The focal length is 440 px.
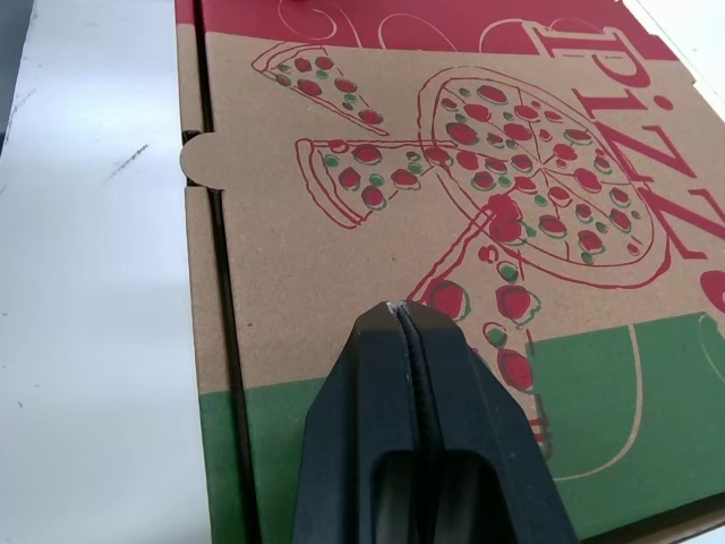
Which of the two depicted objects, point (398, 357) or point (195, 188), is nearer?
point (398, 357)

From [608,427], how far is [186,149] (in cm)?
13.4

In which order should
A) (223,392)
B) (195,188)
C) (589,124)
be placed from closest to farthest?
(223,392), (195,188), (589,124)

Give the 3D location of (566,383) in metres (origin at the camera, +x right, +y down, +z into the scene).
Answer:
(0.048, 0.026, 0.106)

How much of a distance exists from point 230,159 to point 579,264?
103 mm

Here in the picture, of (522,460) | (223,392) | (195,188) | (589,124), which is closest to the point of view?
(522,460)

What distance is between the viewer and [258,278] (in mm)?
104

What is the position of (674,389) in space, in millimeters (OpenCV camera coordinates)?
(78, 29, 112)

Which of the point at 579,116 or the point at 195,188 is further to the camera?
the point at 579,116

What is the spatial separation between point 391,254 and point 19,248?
0.15 meters

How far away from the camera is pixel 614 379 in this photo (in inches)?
4.33

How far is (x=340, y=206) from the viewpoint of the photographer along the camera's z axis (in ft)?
0.39

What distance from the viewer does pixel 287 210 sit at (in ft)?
0.38

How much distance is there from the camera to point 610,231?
13.7cm

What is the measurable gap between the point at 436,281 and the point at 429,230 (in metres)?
0.02

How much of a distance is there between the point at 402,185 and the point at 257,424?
7.5 cm

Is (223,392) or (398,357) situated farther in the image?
(223,392)

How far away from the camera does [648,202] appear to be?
0.15 m

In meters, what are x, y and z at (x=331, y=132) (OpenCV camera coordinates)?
(-0.010, -0.042, 0.133)

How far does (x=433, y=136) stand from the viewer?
0.14 meters

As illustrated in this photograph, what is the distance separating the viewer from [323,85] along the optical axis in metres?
0.14

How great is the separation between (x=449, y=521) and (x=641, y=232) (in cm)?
11.7

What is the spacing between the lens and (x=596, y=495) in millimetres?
94
